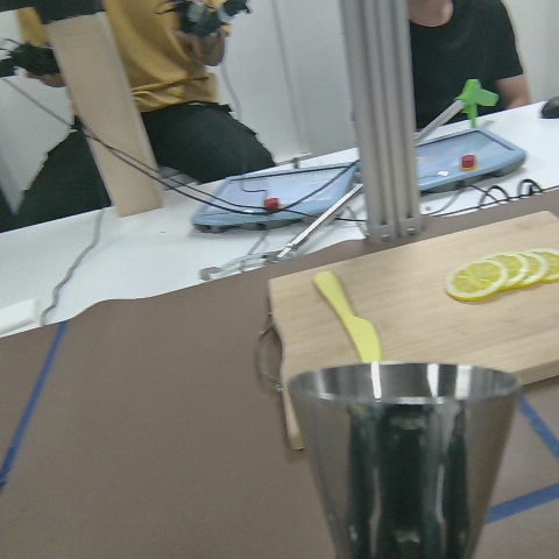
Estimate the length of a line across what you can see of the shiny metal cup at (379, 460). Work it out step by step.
True span ≈ 3.7 cm
Edge pixels: (311, 460), (500, 460)
Span in the image = 500 - 311 = 189 px
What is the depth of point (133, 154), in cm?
113.8
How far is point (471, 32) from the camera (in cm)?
143.6
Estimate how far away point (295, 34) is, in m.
2.300
